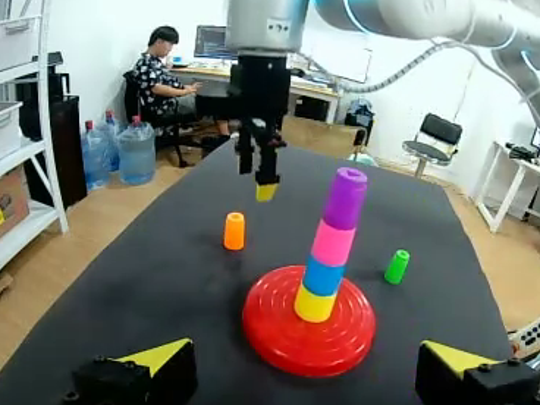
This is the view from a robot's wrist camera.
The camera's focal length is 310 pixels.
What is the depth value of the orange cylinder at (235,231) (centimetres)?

48.2 cm

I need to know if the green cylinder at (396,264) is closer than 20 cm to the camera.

no

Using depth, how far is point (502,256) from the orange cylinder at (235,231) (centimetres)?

209.7 cm

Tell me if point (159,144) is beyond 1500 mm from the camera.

yes

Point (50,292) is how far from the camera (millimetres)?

1113 mm

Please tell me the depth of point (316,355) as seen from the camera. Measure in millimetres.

310 mm

